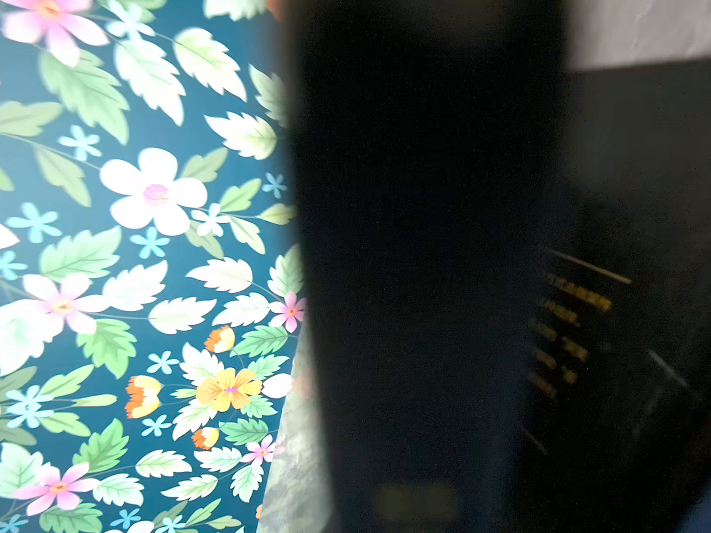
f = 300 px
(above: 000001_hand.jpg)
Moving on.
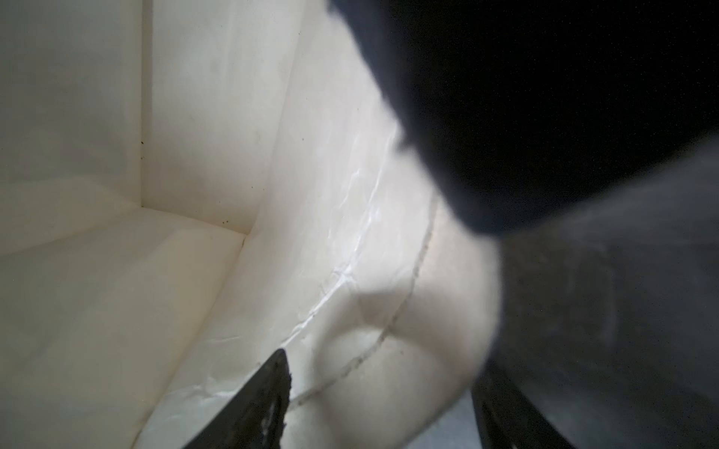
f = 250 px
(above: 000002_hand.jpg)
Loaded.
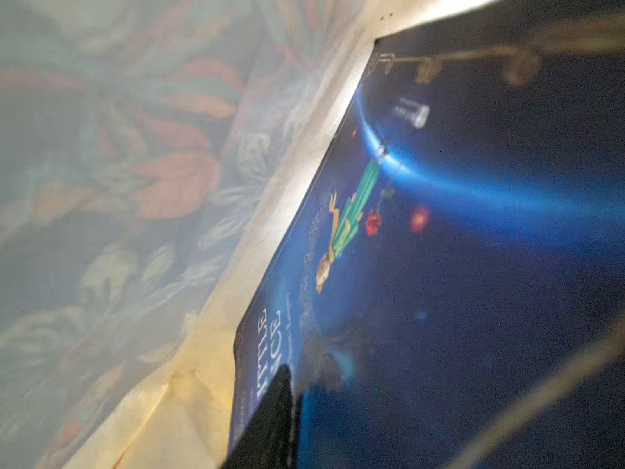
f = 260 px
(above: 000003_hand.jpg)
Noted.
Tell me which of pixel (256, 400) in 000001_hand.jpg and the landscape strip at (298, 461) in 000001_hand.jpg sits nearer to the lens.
the landscape strip at (298, 461) in 000001_hand.jpg
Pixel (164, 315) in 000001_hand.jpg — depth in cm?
38.4 cm
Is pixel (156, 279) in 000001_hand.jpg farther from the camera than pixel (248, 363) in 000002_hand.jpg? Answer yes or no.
yes
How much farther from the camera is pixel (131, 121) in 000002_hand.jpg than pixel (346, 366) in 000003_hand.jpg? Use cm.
10.4 cm
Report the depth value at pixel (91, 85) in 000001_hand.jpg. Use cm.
28.8 cm
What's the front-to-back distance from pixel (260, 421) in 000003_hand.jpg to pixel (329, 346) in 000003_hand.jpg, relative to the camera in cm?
3.4 cm
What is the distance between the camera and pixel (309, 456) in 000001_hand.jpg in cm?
35.5 cm
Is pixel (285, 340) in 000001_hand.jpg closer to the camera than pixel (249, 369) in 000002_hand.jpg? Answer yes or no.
no
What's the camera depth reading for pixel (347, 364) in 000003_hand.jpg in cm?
9.4 cm
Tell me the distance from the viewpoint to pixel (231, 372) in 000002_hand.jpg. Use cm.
13.7 cm
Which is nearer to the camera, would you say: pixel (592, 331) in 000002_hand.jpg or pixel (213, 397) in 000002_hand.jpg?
pixel (592, 331) in 000002_hand.jpg
